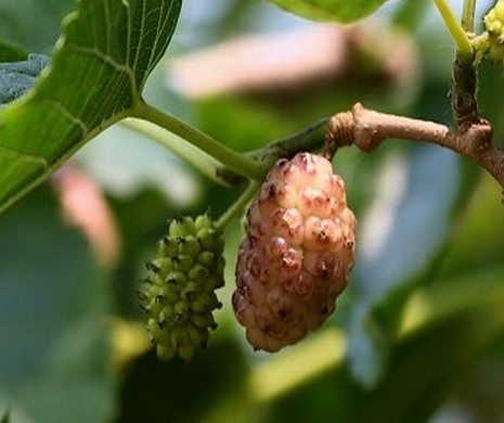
(1) What's the depth to the white mulberry fruit at (294, 253)?
Solution: 263 mm
(2) In the real world, how wide is the white mulberry fruit at (294, 253)?
Solution: 12 mm
(3) From end to end, how long is the green unripe mulberry at (184, 286)?
Solution: 16 mm
(4) How wide is the green unripe mulberry at (184, 286) where the fingers would close on it?
Solution: 8 mm
(5) Please, the length of the white mulberry fruit at (294, 253)?
Solution: 22 mm
